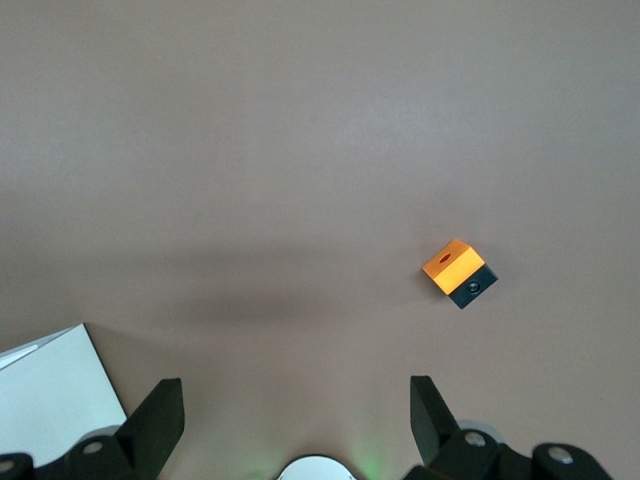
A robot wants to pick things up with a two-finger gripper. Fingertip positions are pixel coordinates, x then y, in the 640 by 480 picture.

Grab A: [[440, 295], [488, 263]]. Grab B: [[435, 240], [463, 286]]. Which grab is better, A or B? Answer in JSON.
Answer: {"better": "A", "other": "finger_hits_object"}

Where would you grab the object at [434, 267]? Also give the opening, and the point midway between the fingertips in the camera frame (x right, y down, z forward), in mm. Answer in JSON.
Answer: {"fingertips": [[437, 293], [482, 254]], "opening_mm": 90, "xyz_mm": [210, 49, 592]}

